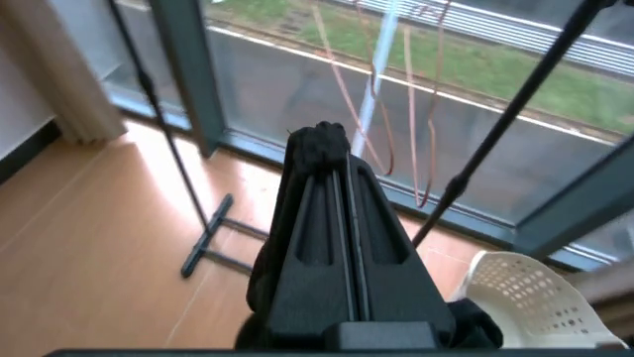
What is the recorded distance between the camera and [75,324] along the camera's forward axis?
45.42 inches

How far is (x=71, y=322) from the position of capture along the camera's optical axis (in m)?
1.155

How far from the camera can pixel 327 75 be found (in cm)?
120.5

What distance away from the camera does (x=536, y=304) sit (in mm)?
1140

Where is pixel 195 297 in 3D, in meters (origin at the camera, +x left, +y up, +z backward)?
(0.458, -0.460, -1.233)

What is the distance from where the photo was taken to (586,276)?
114.7cm

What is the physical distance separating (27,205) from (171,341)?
926mm

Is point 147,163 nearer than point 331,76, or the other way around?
point 331,76

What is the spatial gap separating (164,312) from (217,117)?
880 millimetres

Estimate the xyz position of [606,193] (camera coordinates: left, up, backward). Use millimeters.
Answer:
(-907, -46, -979)

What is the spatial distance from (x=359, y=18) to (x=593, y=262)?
141.2cm

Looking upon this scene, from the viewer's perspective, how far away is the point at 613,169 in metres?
0.984

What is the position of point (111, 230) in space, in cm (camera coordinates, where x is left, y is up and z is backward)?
(86.9, -22.1, -136.3)

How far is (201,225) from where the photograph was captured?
1.405 meters

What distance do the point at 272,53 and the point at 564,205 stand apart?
1.219 m

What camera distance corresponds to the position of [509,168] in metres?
1.224

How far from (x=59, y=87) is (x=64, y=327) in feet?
3.105

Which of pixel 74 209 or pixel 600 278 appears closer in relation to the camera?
pixel 600 278

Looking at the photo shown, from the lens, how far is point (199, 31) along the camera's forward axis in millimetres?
1211

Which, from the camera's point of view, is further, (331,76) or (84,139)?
(84,139)

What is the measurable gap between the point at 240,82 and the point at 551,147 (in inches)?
48.03
